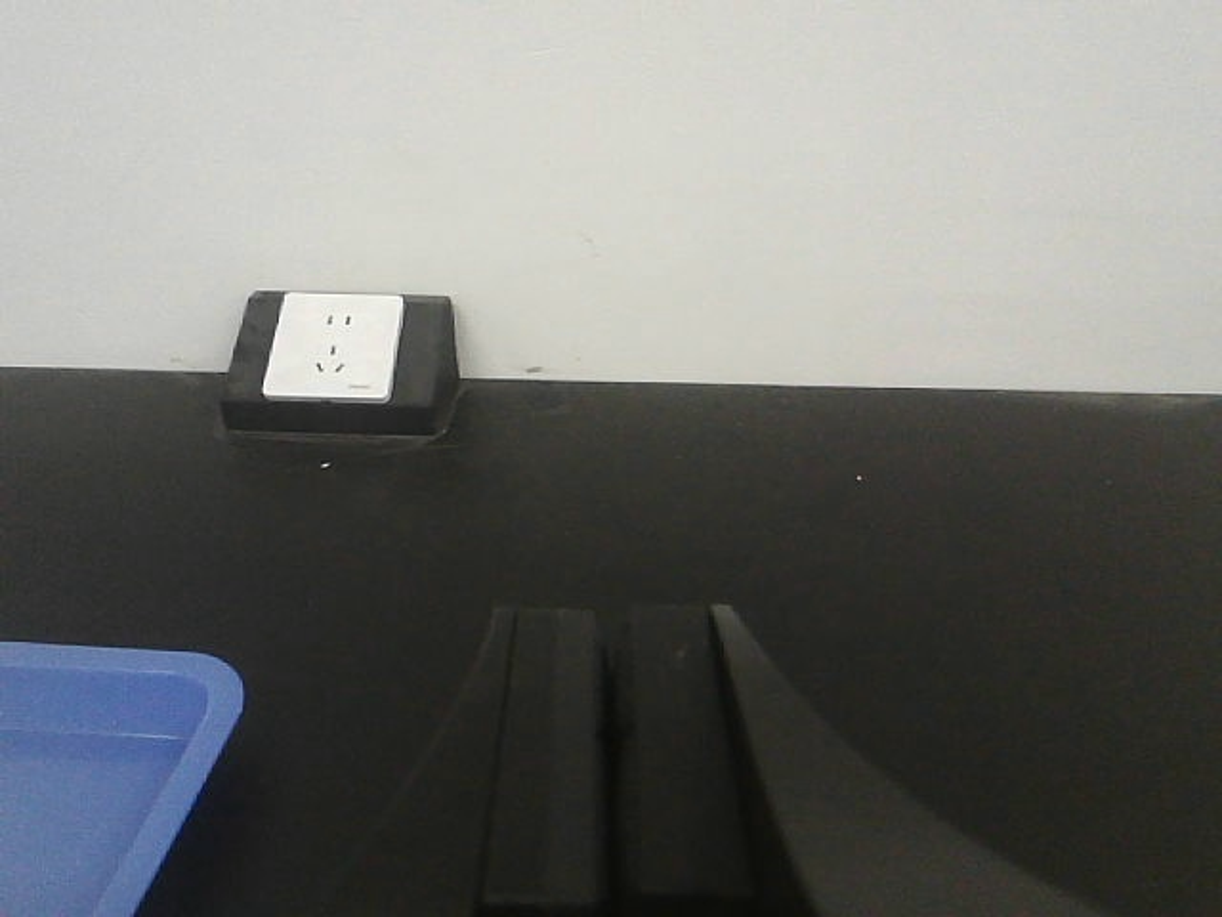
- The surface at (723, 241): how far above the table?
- 10.8 cm
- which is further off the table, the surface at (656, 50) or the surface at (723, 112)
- the surface at (656, 50)
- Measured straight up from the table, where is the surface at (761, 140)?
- 17.7 cm
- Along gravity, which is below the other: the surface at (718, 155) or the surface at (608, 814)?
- the surface at (718, 155)
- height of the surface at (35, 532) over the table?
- 0.0 cm
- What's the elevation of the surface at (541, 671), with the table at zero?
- 25.7 cm
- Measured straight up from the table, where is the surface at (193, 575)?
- 0.0 cm
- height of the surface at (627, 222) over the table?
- 12.1 cm
